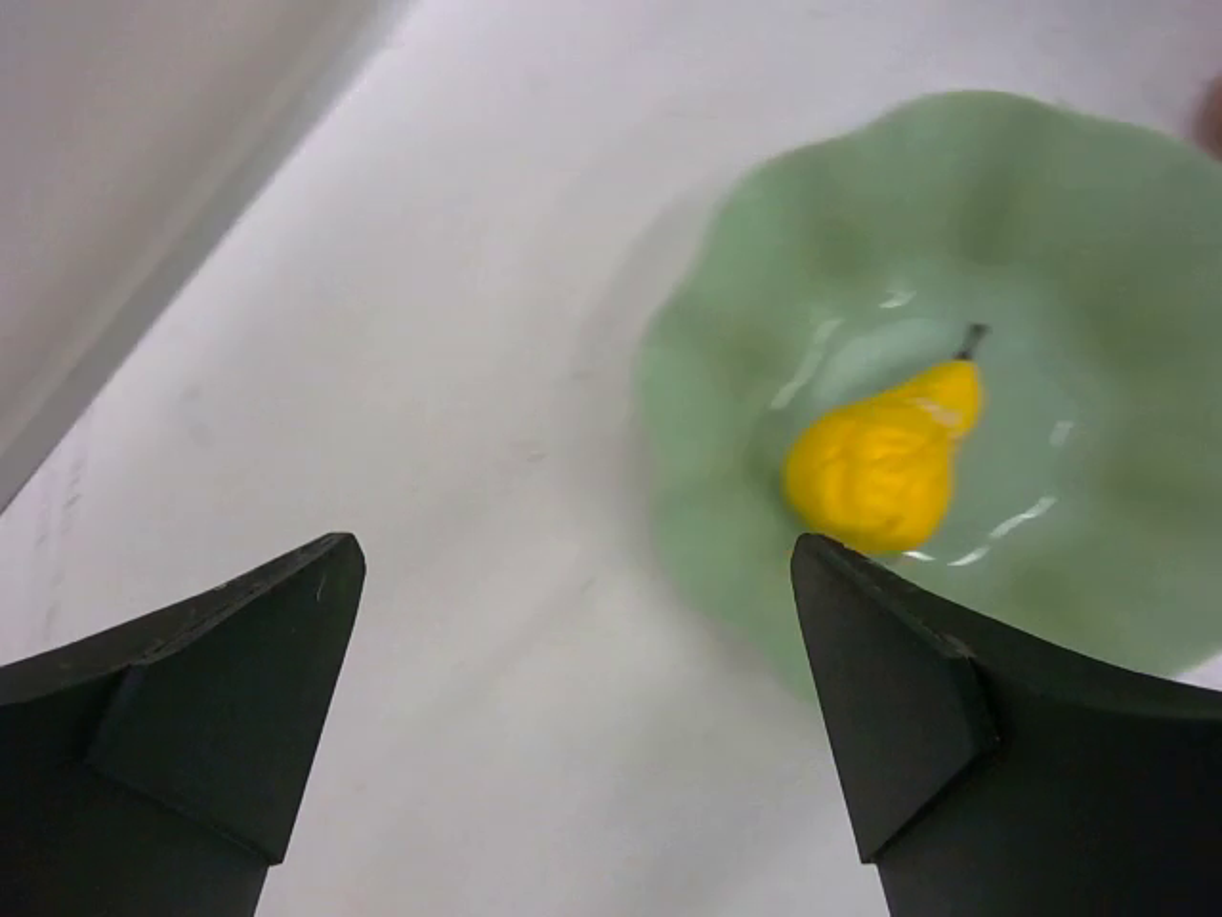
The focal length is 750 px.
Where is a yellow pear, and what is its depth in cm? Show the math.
Location: (871, 467)
Opposite edges: (875, 395), (946, 513)
Span in pixels = sqrt((946 - 875)^2 + (513 - 395)^2) = 138 px
Physical span ≈ 5.1 cm
Distance = focal length * physical span / span in pixels = 750 * 5.1 / 138 = 27.7 cm
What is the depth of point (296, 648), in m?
0.122
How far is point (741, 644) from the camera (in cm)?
32.4
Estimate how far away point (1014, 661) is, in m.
0.080
